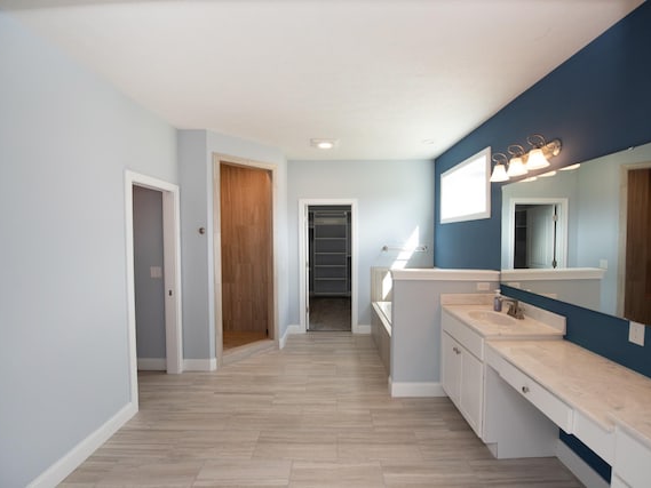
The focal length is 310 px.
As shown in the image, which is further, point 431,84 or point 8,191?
point 431,84

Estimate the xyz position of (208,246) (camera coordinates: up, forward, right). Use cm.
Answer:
(-3, 344, -129)

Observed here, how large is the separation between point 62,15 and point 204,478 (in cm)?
272

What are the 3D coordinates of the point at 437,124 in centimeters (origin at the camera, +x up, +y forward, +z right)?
(123, 312, 115)

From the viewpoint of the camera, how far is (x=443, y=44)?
1.79 metres

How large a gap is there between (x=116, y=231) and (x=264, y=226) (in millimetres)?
2103

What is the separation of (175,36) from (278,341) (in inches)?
134

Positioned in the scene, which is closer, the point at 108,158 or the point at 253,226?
the point at 108,158

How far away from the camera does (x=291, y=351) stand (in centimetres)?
403

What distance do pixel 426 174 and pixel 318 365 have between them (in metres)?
3.17

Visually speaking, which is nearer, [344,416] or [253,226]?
[344,416]

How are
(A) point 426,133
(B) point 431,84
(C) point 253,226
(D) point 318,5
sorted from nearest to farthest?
(D) point 318,5 < (B) point 431,84 < (A) point 426,133 < (C) point 253,226

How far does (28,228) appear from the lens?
171 centimetres

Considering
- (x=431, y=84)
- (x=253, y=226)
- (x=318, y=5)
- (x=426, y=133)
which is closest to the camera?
(x=318, y=5)

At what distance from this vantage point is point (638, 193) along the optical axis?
4.83 ft

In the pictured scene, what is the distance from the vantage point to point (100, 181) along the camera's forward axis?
88.9 inches

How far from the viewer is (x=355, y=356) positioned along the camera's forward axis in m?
3.85

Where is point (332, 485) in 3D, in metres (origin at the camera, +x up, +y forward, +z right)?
(-1.45, 1.84, 0.04)

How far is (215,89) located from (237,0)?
1.02 m

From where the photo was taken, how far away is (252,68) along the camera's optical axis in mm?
2090

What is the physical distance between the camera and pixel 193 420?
2.55 meters

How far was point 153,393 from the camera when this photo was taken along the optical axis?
2976mm

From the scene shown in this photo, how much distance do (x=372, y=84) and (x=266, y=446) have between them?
2.75m
